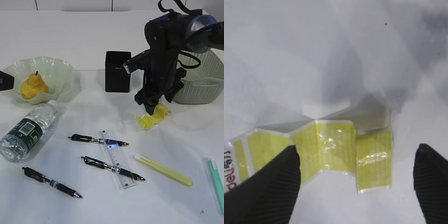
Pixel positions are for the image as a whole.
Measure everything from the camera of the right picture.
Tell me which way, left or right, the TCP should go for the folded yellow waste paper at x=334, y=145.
Left.
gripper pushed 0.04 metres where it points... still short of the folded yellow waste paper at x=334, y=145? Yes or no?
no
